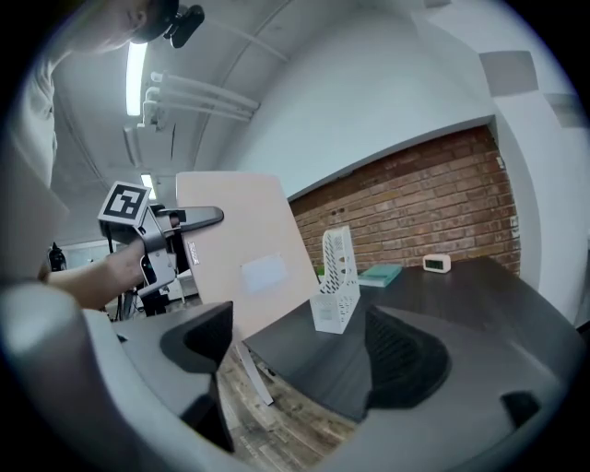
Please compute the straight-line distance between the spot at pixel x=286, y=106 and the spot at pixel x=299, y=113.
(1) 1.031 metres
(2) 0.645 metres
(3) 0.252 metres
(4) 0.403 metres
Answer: 3
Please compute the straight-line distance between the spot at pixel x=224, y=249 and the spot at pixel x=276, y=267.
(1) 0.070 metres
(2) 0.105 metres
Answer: 2
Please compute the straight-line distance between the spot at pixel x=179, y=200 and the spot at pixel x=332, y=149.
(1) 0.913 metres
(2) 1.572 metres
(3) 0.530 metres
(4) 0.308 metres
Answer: 1
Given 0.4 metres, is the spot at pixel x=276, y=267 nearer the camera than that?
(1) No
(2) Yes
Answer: 2
